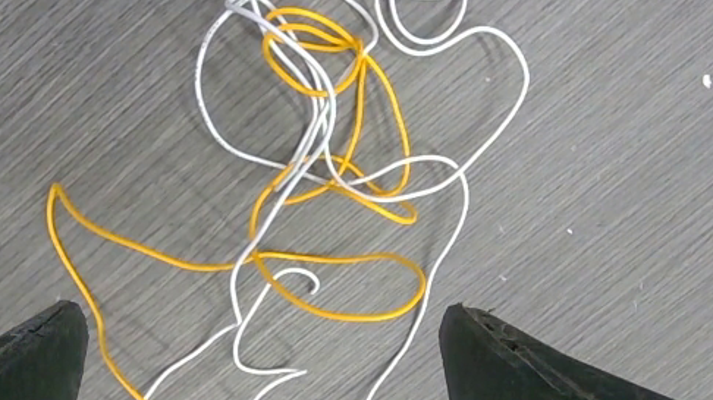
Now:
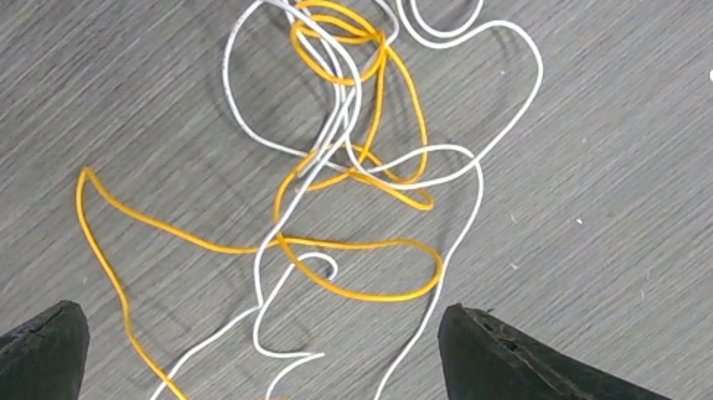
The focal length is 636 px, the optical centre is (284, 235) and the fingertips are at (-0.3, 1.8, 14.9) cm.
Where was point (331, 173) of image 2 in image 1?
[311, 186]
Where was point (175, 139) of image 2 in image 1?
[148, 153]
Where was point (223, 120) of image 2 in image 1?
[198, 133]
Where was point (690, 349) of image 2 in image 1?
[685, 360]
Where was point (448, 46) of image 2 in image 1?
[430, 53]
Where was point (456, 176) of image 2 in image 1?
[441, 187]
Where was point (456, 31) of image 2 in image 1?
[439, 38]
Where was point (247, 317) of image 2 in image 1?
[226, 333]
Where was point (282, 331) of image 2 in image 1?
[263, 347]
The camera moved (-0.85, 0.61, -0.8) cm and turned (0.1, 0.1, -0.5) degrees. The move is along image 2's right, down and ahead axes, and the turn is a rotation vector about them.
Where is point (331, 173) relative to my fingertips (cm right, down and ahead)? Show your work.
Match in image 1: (311, 186)
Lens distortion: small
With the camera's turn undone = (311, 186) rotated by (-0.1, -0.1, 0.5) degrees = (310, 187)
Shift in x = 310 - 331 = -21 px
Pixels from centre = 310 - 284 = 26 px
Depth = (focal length · move right - pixels from centre · move ahead) / shift = (636 · (-0.85) - 26 · (-0.8)) / (-21) = (-540.6 - (-20.8)) / (-21) = -519.8 / (-21) = 24.8 cm
Right of the camera = (x - centre x) · depth / focal length = (331 - 284) · 24.8 / 636 = 1.8 cm
Down from the camera = (y - centre y) · depth / focal length = (173 - 235) · 24.8 / 636 = -2.4 cm
Offset = (right, down, depth) - fingertips = (1.8, -2.4, 24.8) - (-0.3, 1.8, 14.9) = (2.1, -4.2, 9.9) cm
Between the fingers? no
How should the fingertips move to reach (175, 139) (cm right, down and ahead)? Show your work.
Match in image 1: (148, 153)
Lens distortion: small
With the camera's turn undone = (148, 153) rotated by (-0.1, -0.1, 0.5) degrees = (148, 153)
Shift in x = 148 - 175 = -27 px
Pixels from centre = 148 - 284 = -136 px
Depth = (focal length · move right - pixels from centre · move ahead) / shift = (636 · (-0.85) - (-136) · (-0.8)) / (-27) = (-540.6 - 108.8) / (-27) = -649.4 / (-27) = 24.1 cm
Right of the camera = (x - centre x) · depth / focal length = (175 - 284) · 24.1 / 636 = -4.1 cm
Down from the camera = (y - centre y) · depth / focal length = (139 - 235) · 24.1 / 636 = -3.6 cm
Offset = (right, down, depth) - fingertips = (-4.1, -3.6, 24.1) - (-0.3, 1.8, 14.9) = (-3.8, -5.4, 9.2) cm
Between the fingers? no
